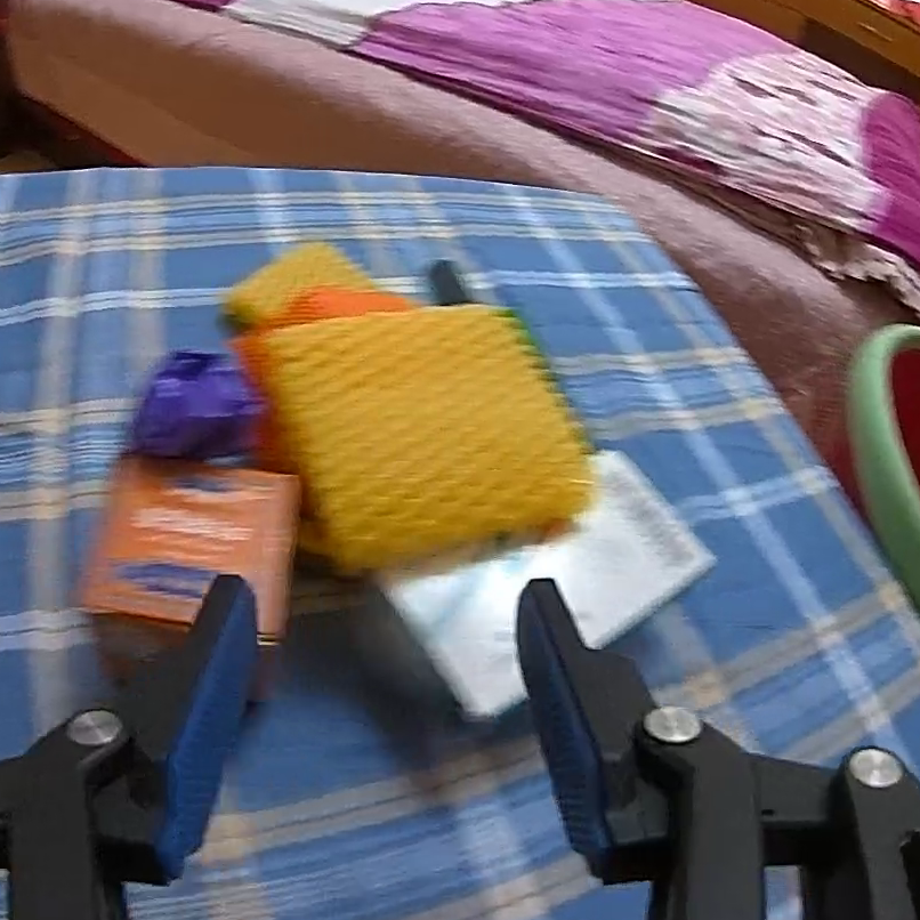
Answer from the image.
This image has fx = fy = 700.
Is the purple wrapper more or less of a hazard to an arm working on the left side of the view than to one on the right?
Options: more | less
more
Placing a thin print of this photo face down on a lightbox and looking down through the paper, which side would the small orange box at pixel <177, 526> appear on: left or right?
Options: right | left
right
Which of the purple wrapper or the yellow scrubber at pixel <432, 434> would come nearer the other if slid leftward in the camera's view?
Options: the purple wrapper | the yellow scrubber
the yellow scrubber
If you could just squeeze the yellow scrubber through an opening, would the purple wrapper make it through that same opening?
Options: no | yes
yes
